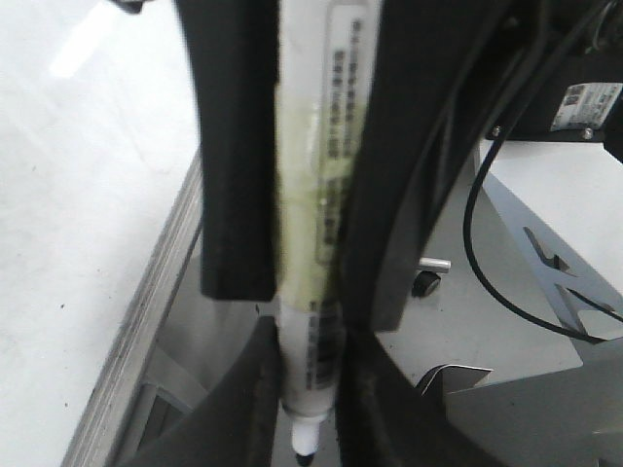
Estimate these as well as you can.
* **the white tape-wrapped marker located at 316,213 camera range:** 8.5 cm
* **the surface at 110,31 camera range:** 27.9 cm
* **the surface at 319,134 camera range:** 7.8 cm
